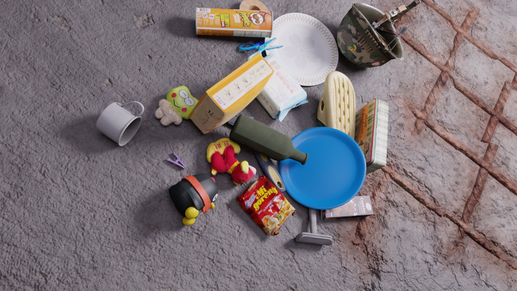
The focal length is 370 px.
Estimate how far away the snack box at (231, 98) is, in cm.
92.8
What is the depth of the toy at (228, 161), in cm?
92.8
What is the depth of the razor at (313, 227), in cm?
94.5
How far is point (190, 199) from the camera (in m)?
0.810
